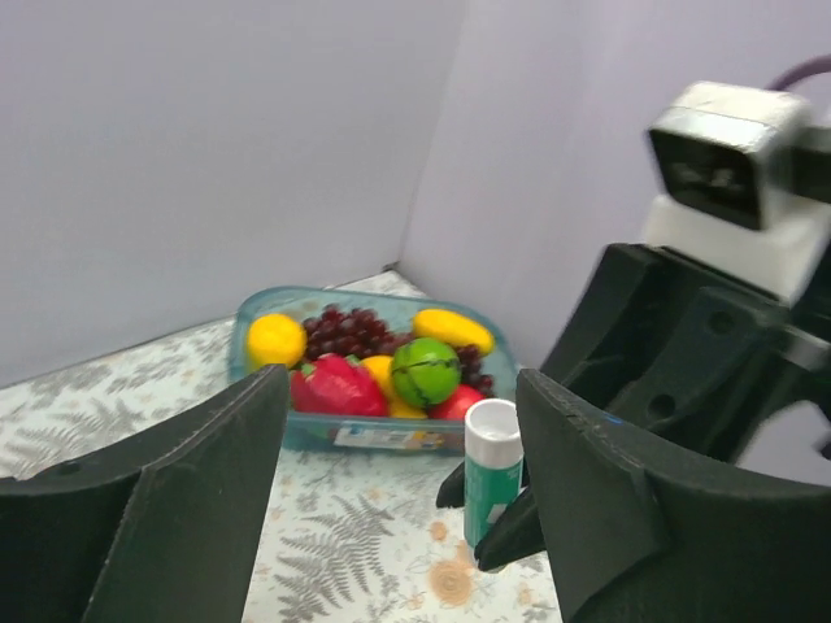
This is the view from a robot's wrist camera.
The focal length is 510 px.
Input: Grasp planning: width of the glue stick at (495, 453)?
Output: around 18 millimetres
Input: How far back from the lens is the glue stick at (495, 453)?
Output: around 161 millimetres
